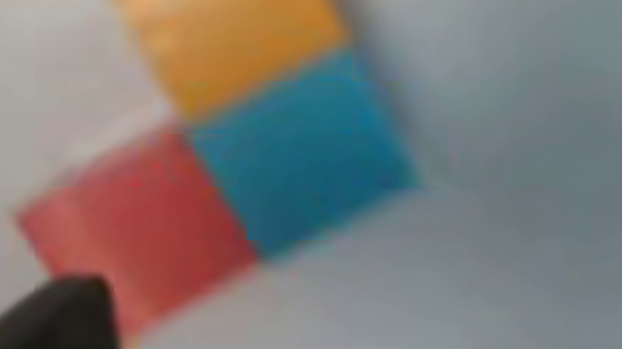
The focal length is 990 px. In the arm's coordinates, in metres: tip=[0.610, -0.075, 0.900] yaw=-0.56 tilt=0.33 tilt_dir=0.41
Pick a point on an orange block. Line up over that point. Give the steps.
Orange block: at (224, 0)
Spot straight below the gripper: (383, 139)
Offset right in the image ≈ -0.034 m
Offset up in the image ≈ 0.032 m
Image right, in the arm's axes = (cos(yaw), sin(yaw)) = (cos(-0.56), sin(-0.56)) = (0.847, -0.531)
Image up, in the arm's axes = (-sin(yaw), cos(yaw)) = (0.531, 0.847)
Move = offset right * image right + offset up * image up = -0.034 * (0.847, -0.531) + 0.032 * (0.531, 0.847) = (-0.012, 0.045) m
Target = tip + move = (0.610, -0.075) + (-0.012, 0.045) = (0.598, -0.030) m
Length of the move = sqrt((-0.012)^2 + 0.045^2) = 0.047 m
Lined up before moving (within 0.02 m)? 0.047 >= 0.02, so no
